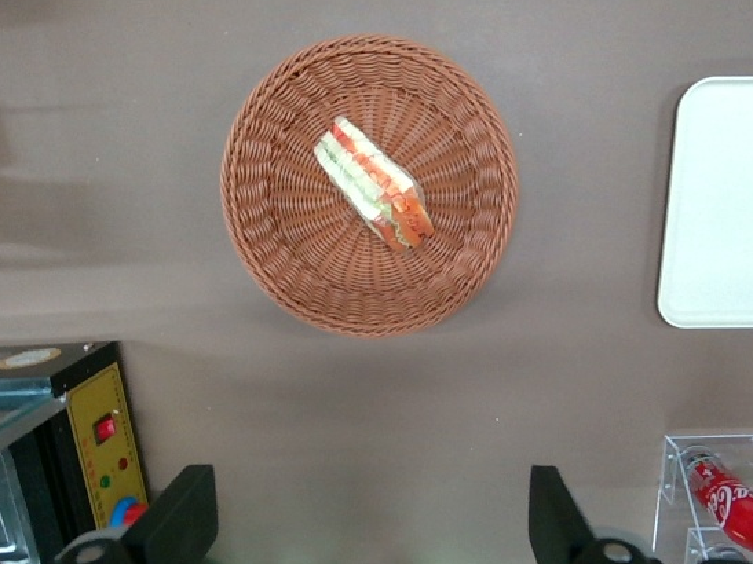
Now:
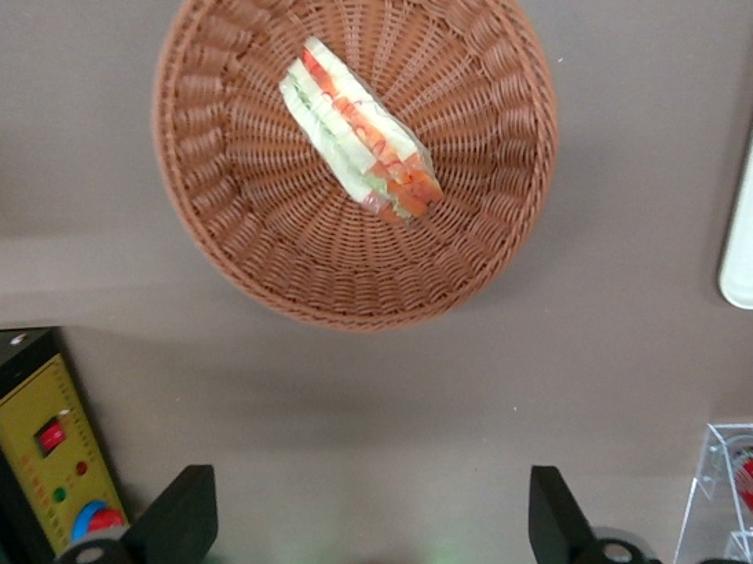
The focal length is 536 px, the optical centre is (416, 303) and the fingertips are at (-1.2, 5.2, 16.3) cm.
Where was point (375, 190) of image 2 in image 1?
[382, 213]
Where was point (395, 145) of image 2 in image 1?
[398, 181]
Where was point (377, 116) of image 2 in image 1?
[385, 163]
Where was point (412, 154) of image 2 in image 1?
[409, 188]
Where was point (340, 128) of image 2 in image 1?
[358, 172]
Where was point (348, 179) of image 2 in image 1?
[364, 205]
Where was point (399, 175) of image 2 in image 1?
[400, 204]
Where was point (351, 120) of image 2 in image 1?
[366, 167]
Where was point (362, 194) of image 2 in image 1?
[373, 215]
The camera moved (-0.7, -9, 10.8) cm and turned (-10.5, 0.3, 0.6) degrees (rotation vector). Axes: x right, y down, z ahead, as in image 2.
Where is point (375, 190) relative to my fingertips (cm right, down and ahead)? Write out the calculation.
In image 1: (382, 213)
Lens distortion: small
With the camera's turn undone = (382, 213) rotated by (10.5, -0.3, -0.6) degrees = (376, 108)
Shift in y = 108 - 190 = -82 px
Pixels from centre = 108 - 303 = -195 px
Depth = (focal length * move down - pixels from centre * move ahead) / shift = (536 * (-9) - (-195) * 10.8) / (-82) = (-4824 - (-2106)) / (-82) = -2718 / (-82) = 33.1 cm
Right of the camera = (x - centre x) * depth / focal length = (375 - 416) * 33.1 / 536 = -2.5 cm
Down from the camera = (y - centre y) * depth / focal length = (190 - 303) * 33.1 / 536 = -7.0 cm
Offset = (right, down, depth) - fingertips = (-2.5, -7.0, 33.1) - (-1.2, 5.2, 16.3) = (-1.3, -12.2, 16.8) cm
Is that point where the fingertips would close? no
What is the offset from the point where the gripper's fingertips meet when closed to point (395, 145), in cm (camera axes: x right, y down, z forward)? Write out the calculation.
In image 1: (398, 181)
Lens distortion: small
With the camera's turn undone = (398, 181) rotated by (10.5, -0.3, -0.6) degrees = (392, 72)
Shift in y = 72 - 145 = -73 px
Pixels from centre = 72 - 303 = -231 px
Depth = (focal length * move down - pixels from centre * move ahead) / shift = (536 * (-9) - (-231) * 10.8) / (-73) = (-4824 - (-2494.8)) / (-73) = -2329.2 / (-73) = 31.9 cm
Right of the camera = (x - centre x) * depth / focal length = (395 - 416) * 31.9 / 536 = -1.2 cm
Down from the camera = (y - centre y) * depth / focal length = (145 - 303) * 31.9 / 536 = -9.4 cm
Offset = (right, down, depth) - fingertips = (-1.2, -9.4, 31.9) - (-1.2, 5.2, 16.3) = (0.0, -14.6, 15.6) cm
Is that point where the fingertips would close? no
